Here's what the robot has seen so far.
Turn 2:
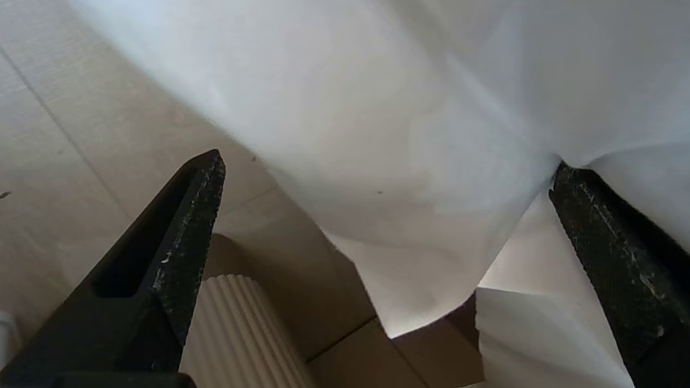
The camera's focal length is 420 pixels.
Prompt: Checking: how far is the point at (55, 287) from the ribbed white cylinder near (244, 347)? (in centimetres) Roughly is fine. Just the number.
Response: 26

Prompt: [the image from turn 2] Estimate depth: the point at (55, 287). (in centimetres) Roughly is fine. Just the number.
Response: 50

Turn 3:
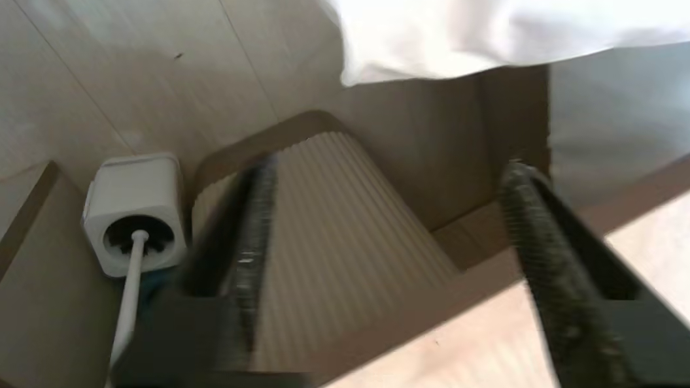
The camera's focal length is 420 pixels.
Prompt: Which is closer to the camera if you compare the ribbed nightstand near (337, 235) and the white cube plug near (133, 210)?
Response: ribbed nightstand

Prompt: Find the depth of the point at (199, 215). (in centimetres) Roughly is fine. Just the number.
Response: 55

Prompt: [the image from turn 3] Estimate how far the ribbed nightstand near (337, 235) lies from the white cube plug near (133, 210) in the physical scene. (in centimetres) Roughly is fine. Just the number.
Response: 26

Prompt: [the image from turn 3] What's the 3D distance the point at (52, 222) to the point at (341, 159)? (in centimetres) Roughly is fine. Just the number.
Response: 36

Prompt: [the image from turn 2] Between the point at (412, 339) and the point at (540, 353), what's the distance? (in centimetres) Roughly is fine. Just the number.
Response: 54

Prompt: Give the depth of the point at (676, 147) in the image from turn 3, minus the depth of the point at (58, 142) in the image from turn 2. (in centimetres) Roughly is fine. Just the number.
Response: -20

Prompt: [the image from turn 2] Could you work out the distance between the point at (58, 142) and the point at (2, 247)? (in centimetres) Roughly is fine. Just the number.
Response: 13

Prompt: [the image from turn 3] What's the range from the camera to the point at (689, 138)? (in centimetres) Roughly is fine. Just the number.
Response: 23

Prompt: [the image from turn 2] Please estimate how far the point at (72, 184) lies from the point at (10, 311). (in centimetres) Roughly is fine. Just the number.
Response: 17

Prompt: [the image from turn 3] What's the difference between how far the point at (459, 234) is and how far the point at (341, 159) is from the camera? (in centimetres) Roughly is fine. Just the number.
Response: 32

